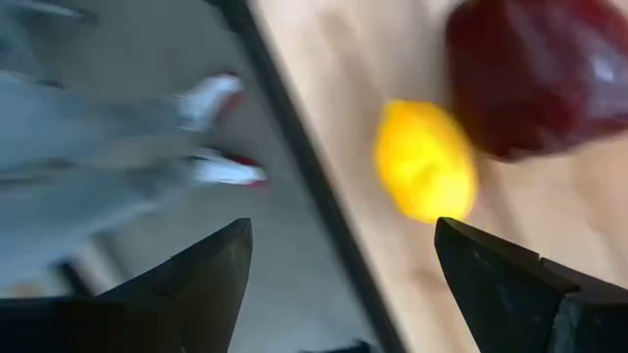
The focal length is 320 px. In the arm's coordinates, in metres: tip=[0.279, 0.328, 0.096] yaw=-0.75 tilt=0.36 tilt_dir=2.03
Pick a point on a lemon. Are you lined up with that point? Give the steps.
Lemon: pixel (424, 162)
Going straight down, the gripper lands at: (380, 188)
Gap right in the image: about 0.021 m
Gap up in the image: about 0.016 m
Image right, in the arm's axes = (cos(yaw), sin(yaw)) = (cos(-0.75), sin(-0.75)) = (0.732, -0.682)
Image up, in the arm's axes = (-sin(yaw), cos(yaw)) = (0.682, 0.732)
Move = gap right * image right + gap up * image up = 0.021 * (0.732, -0.682) + 0.016 * (0.682, 0.732) = (0.026, -0.003) m
Target = tip + move = (0.279, 0.328) + (0.026, -0.003) = (0.305, 0.325) m
Length of the move = sqrt(0.026^2 + (-0.003)^2) = 0.026 m
Lined up (within 0.02 m)? 0.026 >= 0.02, so no
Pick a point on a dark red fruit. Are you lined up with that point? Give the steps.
Dark red fruit: pixel (535, 74)
Going straight down, the gripper lands at: (380, 188)
Gap right in the image: about 0.059 m
Gap up in the image: about 0.055 m
Image right, in the arm's axes = (cos(yaw), sin(yaw)) = (cos(-0.75), sin(-0.75)) = (0.732, -0.682)
Image up, in the arm's axes = (-sin(yaw), cos(yaw)) = (0.682, 0.732)
Move = gap right * image right + gap up * image up = 0.059 * (0.732, -0.682) + 0.055 * (0.682, 0.732) = (0.081, 0.000) m
Target = tip + move = (0.279, 0.328) + (0.081, 0.000) = (0.360, 0.328) m
Length of the move = sqrt(0.081^2 + 0.000^2) = 0.081 m
Lined up (within 0.02 m)? 0.081 >= 0.02, so no
